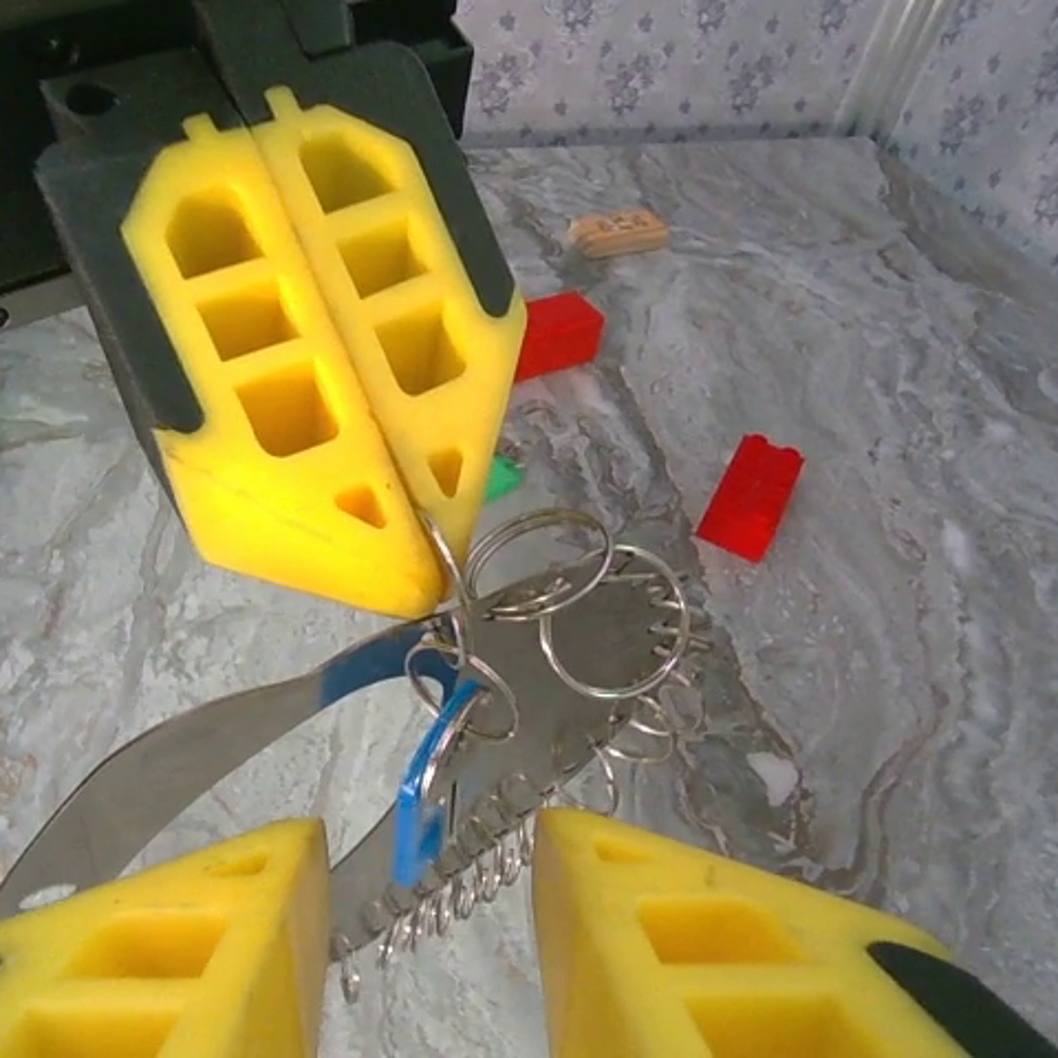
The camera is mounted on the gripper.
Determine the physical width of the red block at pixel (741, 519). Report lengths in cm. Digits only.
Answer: 3.0
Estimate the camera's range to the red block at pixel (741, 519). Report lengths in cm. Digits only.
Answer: 39.2
